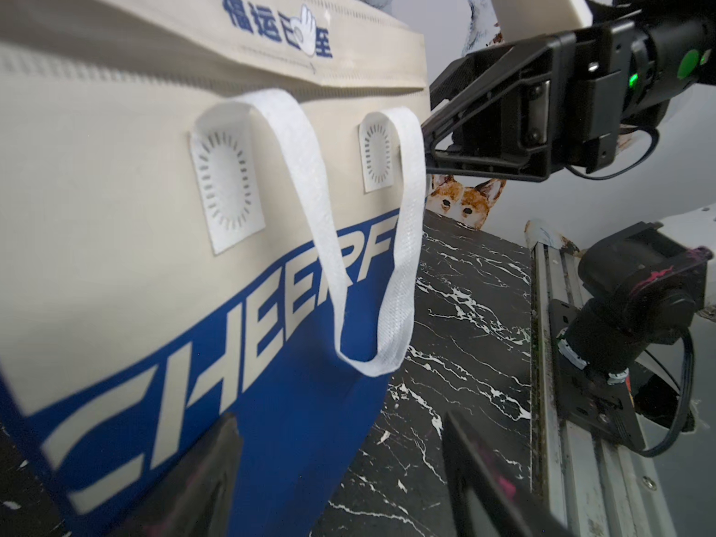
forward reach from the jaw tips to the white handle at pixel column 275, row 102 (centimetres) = 3.1
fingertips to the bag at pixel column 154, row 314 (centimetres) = 6.3
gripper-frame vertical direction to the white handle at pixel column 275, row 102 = up
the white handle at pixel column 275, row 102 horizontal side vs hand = left
